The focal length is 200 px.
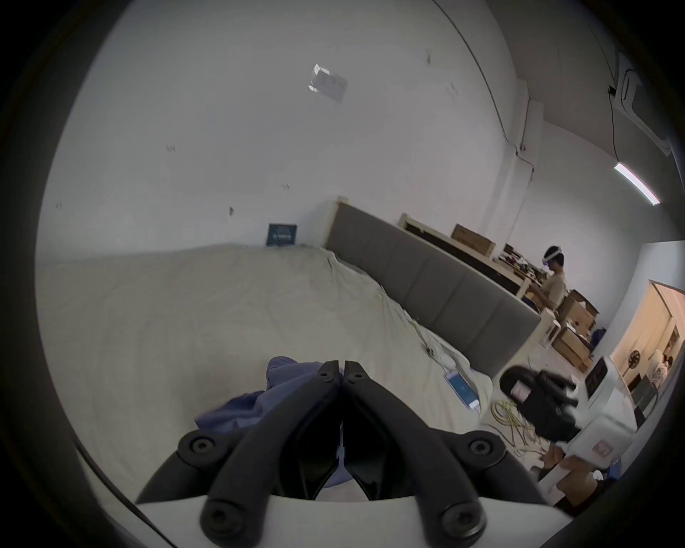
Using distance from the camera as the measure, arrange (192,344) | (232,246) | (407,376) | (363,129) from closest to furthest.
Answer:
1. (192,344)
2. (407,376)
3. (232,246)
4. (363,129)

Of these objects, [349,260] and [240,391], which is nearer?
[240,391]

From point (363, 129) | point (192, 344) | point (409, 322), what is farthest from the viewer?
point (363, 129)

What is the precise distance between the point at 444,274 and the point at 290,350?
59.0cm

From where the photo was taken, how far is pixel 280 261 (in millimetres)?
921

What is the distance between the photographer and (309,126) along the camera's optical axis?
0.867 meters

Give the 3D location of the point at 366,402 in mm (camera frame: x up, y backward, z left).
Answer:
(-52, -71, -9)

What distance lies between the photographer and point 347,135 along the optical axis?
102.0 centimetres

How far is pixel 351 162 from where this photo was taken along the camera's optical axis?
115.2 cm

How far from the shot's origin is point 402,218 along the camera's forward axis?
1773 mm

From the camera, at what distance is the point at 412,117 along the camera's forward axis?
1201 mm

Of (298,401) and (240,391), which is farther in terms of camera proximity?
(240,391)

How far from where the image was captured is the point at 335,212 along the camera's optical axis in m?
1.170

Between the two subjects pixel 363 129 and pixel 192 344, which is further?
pixel 363 129

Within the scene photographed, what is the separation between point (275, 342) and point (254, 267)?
41.7cm

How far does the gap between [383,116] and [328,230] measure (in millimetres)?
877

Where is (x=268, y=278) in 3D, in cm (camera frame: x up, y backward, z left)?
(-1.3, -76.7, 29.8)

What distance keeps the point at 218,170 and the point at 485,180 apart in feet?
12.651

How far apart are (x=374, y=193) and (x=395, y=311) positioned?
98.0 cm

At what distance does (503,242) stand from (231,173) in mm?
5795

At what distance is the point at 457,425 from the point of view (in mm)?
404

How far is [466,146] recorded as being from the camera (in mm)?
1853

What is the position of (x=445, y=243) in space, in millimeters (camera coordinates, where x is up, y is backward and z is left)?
(252, -1505, -833)
